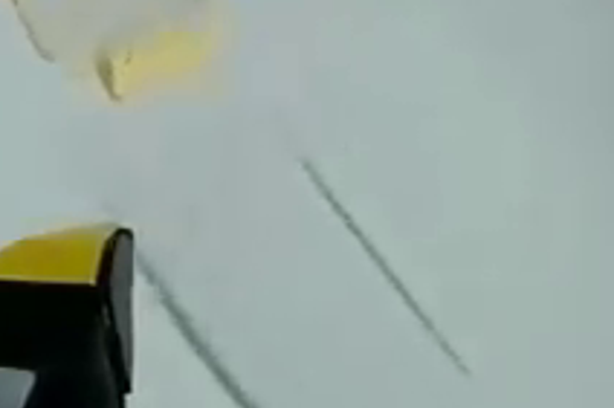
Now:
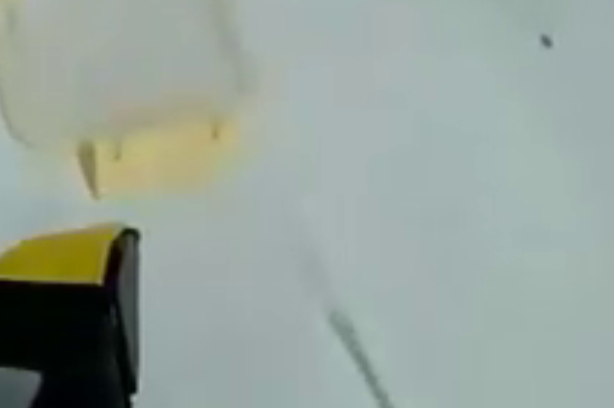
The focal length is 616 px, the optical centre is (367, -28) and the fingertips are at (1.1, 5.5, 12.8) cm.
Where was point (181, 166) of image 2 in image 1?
[178, 67]
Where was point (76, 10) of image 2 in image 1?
out of view
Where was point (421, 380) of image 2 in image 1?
[391, 220]
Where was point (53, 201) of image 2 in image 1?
[86, 102]
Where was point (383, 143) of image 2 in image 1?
[325, 44]
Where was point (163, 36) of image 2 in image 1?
out of view
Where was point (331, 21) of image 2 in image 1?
out of view
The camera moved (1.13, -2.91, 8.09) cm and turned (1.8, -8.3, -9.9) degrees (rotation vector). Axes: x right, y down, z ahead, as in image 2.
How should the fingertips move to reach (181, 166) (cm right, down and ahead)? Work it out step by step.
Match in image 1: (178, 67)
Lens distortion: too large to triangulate
Estimated depth ≈ 21.3 cm
Right of the camera ≈ -6.9 cm
Down from the camera ≈ 7.2 cm
From the fingertips = (right, down, depth) - fingertips = (-6.9, 7.2, 21.3) - (1.1, 5.5, 12.8) = (-8.0, 1.7, 8.5) cm
Is that point where the fingertips would close? no
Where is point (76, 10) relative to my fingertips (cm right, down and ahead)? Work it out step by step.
Match in image 1: out of view, so can't triangulate
Estimated depth ≈ 21.9 cm
Right of the camera ≈ -11.3 cm
Down from the camera ≈ 1.5 cm
From the fingertips = (right, down, depth) - fingertips = (-11.3, 1.5, 21.9) - (1.1, 5.5, 12.8) = (-12.4, -4.0, 9.1) cm
Is that point where the fingertips would close? no
